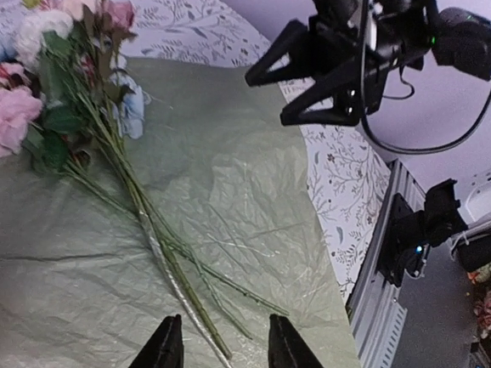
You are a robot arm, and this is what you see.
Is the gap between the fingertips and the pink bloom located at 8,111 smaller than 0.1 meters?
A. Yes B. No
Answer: B
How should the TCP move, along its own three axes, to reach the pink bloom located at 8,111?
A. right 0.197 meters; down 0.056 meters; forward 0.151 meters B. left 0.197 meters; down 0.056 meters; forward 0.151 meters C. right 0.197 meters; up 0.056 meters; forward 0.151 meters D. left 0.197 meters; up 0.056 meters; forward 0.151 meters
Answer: D
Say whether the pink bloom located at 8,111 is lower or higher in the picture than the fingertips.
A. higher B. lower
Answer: A
